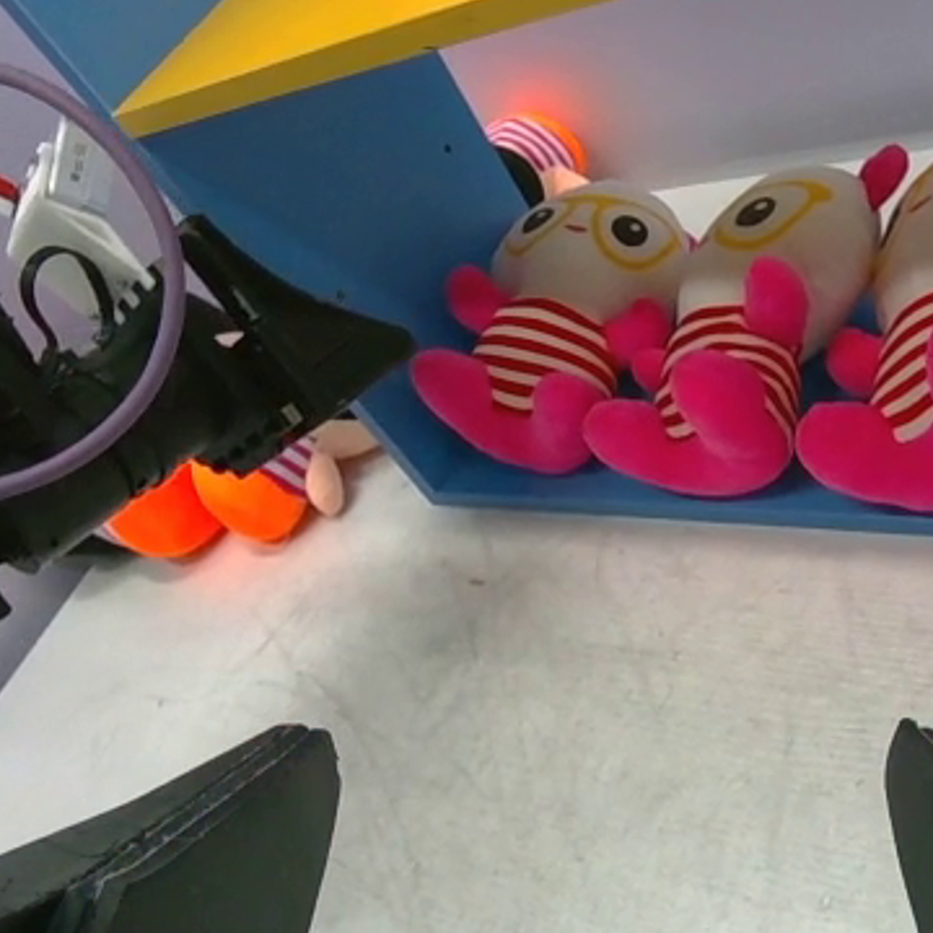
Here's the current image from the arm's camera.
Operator: From the camera's view, to sweep the doll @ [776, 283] away from the gripper, do you sweep to the left?
Robot: no
Operator: To tow the doll further from the centre of the photo, which side of it should the rope be tied to, left or right?
Robot: right
